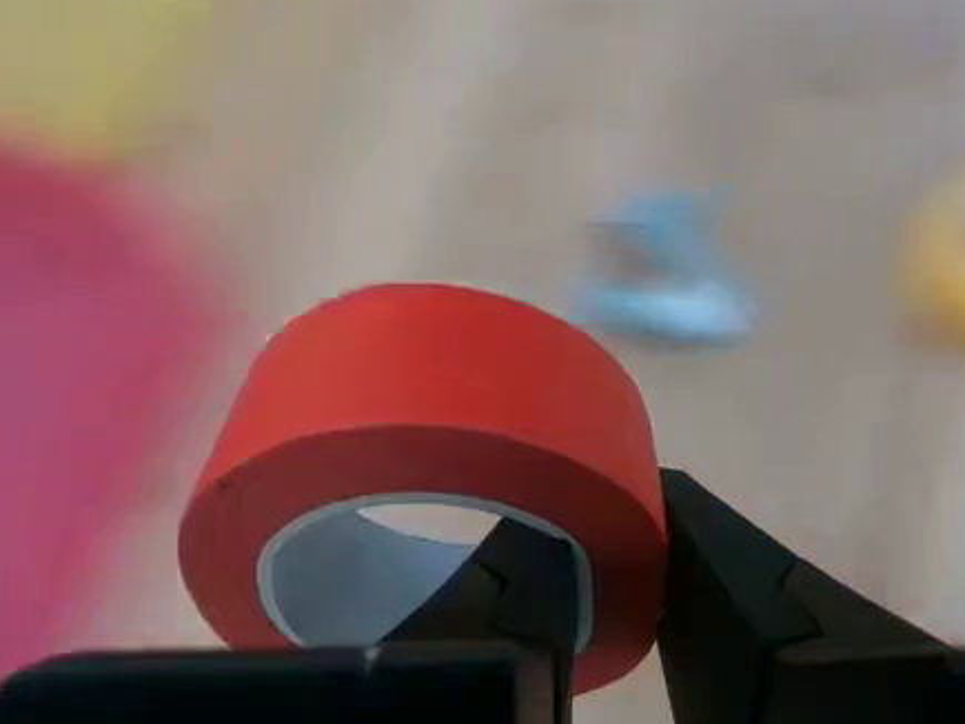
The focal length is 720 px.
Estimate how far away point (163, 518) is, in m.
0.241
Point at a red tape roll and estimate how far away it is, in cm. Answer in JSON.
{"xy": [427, 394], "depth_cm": 7.4}
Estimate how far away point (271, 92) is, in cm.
28.3
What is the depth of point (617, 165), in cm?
27.1
